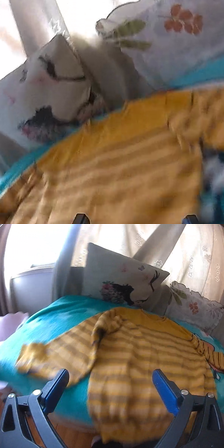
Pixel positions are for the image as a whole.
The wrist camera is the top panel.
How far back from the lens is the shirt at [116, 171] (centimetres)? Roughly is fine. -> 36
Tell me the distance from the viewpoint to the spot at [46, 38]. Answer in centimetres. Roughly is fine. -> 62
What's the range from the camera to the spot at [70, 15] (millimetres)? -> 579
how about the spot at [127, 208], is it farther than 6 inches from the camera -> Yes
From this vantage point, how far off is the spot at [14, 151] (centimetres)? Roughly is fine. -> 84
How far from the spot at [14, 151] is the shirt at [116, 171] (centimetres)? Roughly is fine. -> 62
